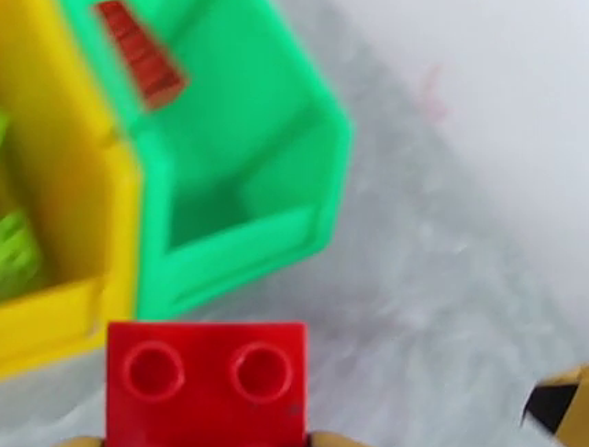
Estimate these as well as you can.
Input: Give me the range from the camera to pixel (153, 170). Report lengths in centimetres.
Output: approx. 18.3 centimetres
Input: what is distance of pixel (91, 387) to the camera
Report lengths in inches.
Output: approx. 8.5 inches
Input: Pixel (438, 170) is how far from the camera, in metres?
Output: approx. 0.463 metres
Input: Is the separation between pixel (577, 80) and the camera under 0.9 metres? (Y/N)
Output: Y
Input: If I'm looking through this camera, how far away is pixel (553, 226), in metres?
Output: approx. 0.549 metres
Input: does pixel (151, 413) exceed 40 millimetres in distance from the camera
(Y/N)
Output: Y
